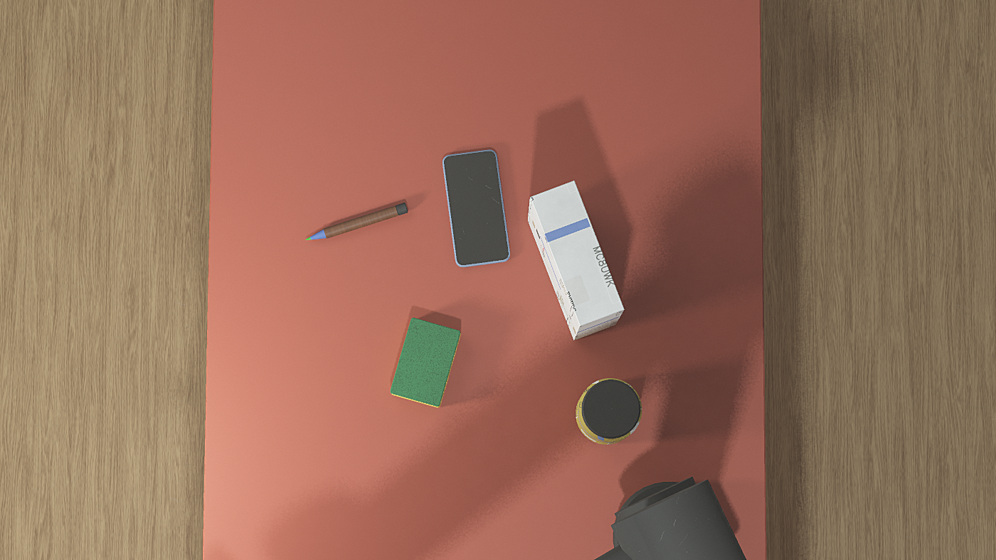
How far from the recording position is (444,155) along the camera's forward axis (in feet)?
9.015

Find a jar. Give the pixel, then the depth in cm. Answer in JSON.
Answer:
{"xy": [608, 411], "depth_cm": 258.6}

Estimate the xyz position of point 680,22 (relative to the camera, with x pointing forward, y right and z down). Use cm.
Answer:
(276.8, 23.7, -33.5)

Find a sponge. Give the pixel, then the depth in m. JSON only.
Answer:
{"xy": [425, 362], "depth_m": 2.684}

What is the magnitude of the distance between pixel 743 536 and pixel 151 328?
3.940 feet

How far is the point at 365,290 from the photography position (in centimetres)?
272.7

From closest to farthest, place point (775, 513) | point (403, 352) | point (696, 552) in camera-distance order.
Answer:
point (696, 552) → point (403, 352) → point (775, 513)

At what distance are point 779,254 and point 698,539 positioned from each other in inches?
59.20

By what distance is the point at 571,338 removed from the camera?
2.721m

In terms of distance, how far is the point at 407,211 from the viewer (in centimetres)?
272.8

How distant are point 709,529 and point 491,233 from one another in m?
0.771

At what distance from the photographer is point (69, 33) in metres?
3.535

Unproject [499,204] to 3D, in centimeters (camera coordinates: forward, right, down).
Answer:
(273.2, 0.2, -9.7)

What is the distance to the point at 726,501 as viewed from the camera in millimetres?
2697

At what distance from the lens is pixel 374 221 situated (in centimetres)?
272.6

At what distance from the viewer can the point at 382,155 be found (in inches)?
108.17

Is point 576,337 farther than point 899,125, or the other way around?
point 899,125

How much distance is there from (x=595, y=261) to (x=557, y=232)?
2.21 inches

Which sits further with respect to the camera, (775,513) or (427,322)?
(775,513)
